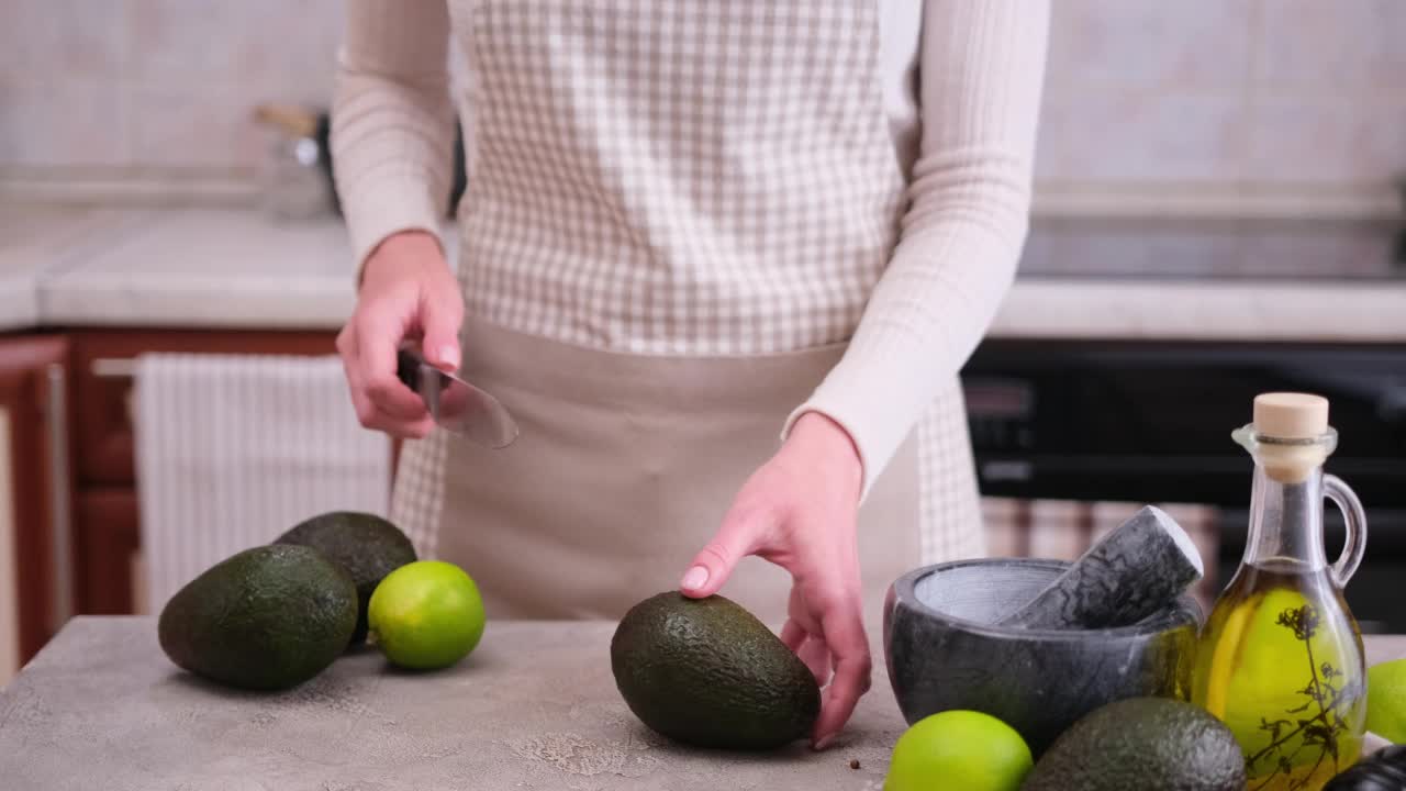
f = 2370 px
(1) From where this photo was taken, how far away is the cork stopper at pixel <1291, 435>? Use a full sentence.
Solution: The range from the camera to the cork stopper at pixel <1291, 435> is 1.11m.
(2) Is the knife at pixel <456, 401> nearer the camera than the avocado at pixel <712, 675>, or is it the reverse? Use a full sentence.
Solution: Of the knife at pixel <456, 401> and the avocado at pixel <712, 675>, the one in front from the camera's view is the avocado.
(3) How far does the surface at <699, 479> lie from the point of view of this shot? Use a full sentence.
Solution: The surface at <699, 479> is at a depth of 1.57m.
(4) Who's closer to the camera, the lime at pixel <426, 615> or the surface at <461, 511>? Use a full sentence.
Solution: Weighing the lime at pixel <426, 615> against the surface at <461, 511> for camera distance, the nearer is the lime at pixel <426, 615>.
(5) Distance of the cork stopper at pixel <1291, 435> relative to the lime at pixel <426, 615>? Use a full sentence.
Solution: Going straight from the lime at pixel <426, 615> to the cork stopper at pixel <1291, 435> covers 0.48m.
(6) What's the camera depth reading for the stone pestle at pixel <1116, 577>? Use a full sentence.
Solution: The estimated depth of the stone pestle at pixel <1116, 577> from the camera is 1.16m.
(7) need distance the knife at pixel <456, 401> to the stone pestle at pixel <1116, 577>
Use a full sentence.
Solution: Measured point to point, the knife at pixel <456, 401> and the stone pestle at pixel <1116, 577> are 0.47m apart.
(8) Is the surface at <583, 380> at a shallower depth than the surface at <1251, 635>? Return a boolean.
Solution: false
